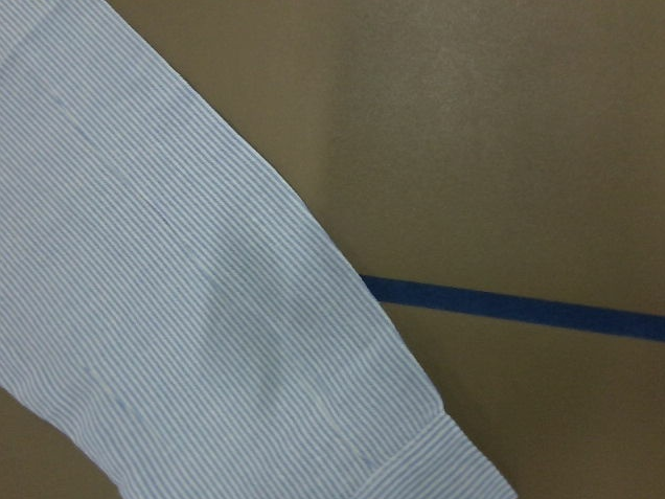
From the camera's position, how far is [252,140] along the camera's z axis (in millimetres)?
215

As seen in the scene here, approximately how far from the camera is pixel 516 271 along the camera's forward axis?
0.195 metres

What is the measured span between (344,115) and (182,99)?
0.075m

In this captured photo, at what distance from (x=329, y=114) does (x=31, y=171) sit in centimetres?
14.3

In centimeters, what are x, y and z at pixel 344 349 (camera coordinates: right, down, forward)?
(0.5, 4.2, 20.0)

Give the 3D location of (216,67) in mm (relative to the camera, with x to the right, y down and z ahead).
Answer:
(-53, -83, 221)

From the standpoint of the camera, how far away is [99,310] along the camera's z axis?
0.215 meters

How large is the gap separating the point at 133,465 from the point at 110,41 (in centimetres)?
19.2

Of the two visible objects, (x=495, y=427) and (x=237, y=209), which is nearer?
(x=495, y=427)

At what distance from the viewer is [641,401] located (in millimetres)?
184

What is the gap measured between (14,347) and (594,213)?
10.12 inches

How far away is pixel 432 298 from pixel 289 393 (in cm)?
7.1

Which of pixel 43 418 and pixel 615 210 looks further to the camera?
pixel 43 418

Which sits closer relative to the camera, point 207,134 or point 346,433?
point 346,433

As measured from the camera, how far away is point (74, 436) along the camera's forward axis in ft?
0.693

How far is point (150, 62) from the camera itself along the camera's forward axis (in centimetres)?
22.5

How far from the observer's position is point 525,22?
205 millimetres

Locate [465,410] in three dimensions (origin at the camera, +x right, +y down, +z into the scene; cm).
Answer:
(5.3, 6.4, 19.2)

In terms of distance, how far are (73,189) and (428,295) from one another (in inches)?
6.57

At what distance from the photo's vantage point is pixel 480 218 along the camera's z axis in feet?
0.652

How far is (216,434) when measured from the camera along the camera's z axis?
0.202 m
